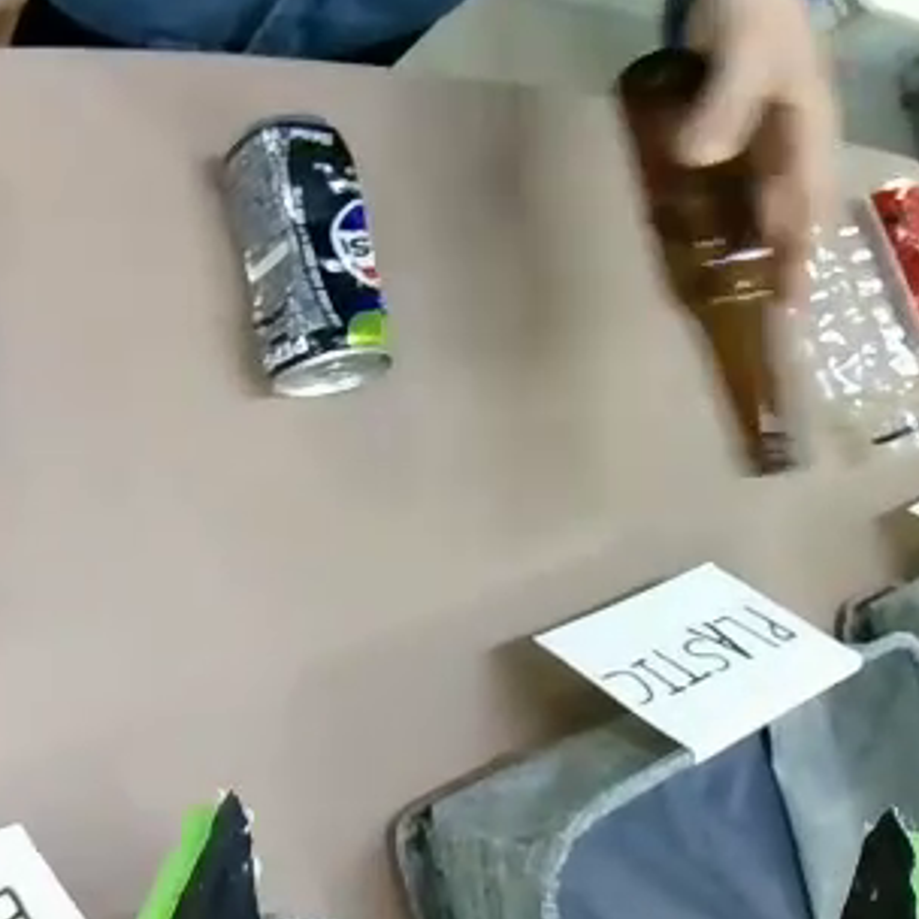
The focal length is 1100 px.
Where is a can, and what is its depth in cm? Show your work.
Position in the image: (300, 216)
Edges: (244, 268), (374, 242)
Apparent span = √((374 - 244)² + (268 - 242)²) = 133 px
True span ≈ 5.6 cm
Depth = focal length · true span / apparent span = 1100 · 5.6 / 133 = 46.3 cm
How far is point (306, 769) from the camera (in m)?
0.43
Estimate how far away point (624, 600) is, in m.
0.55
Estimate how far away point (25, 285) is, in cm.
39.6
